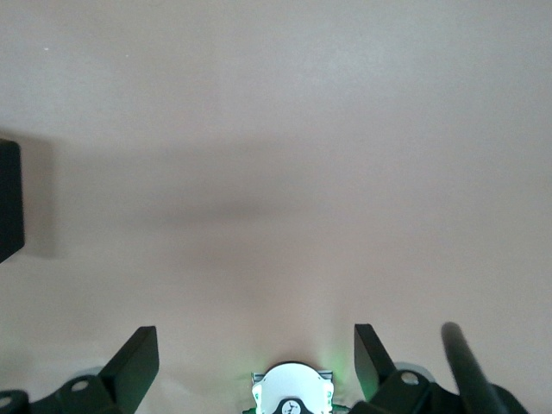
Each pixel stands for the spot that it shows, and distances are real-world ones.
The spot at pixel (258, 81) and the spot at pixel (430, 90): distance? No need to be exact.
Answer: 30 cm.
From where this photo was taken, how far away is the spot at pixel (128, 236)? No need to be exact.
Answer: 68 cm.
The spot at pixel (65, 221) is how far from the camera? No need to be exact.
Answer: 68 cm.
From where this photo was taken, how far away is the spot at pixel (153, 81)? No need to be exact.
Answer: 58 cm.
